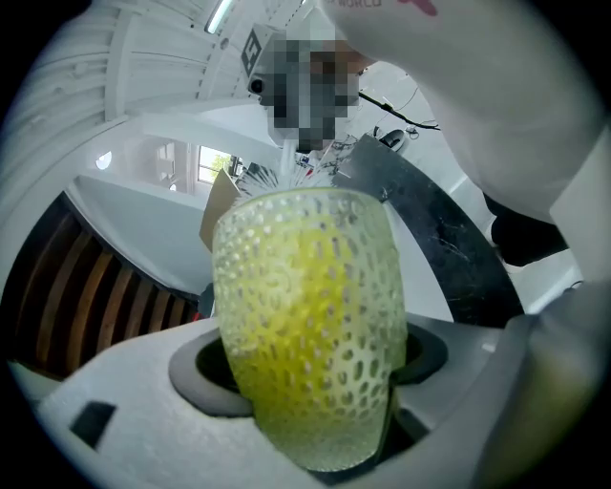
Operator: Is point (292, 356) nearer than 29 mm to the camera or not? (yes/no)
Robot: No.
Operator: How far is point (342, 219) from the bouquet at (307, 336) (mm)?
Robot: Not found.
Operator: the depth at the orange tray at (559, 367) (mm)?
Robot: Orange tray not visible.
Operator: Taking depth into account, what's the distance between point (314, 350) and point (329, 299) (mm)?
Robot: 18 mm.
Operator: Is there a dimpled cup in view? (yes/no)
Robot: Yes.
